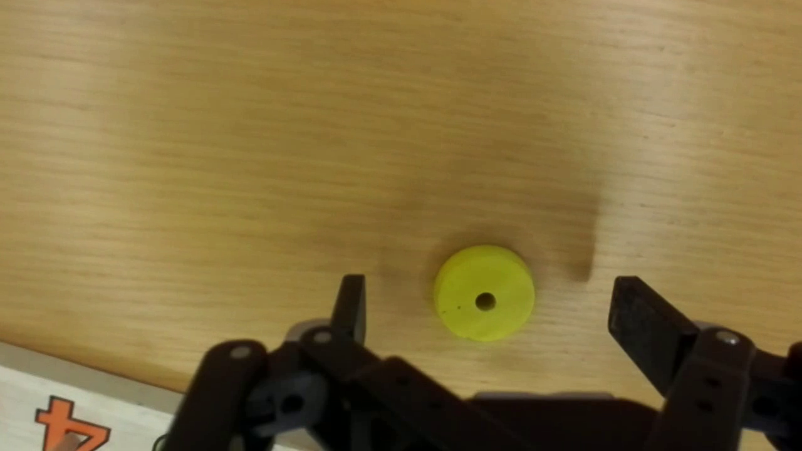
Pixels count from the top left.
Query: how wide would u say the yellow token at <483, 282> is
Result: The physical width of the yellow token at <483, 282> comes out to 1.4 in.
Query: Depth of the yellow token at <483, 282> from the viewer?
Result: The range from the camera to the yellow token at <483, 282> is 6.4 in.
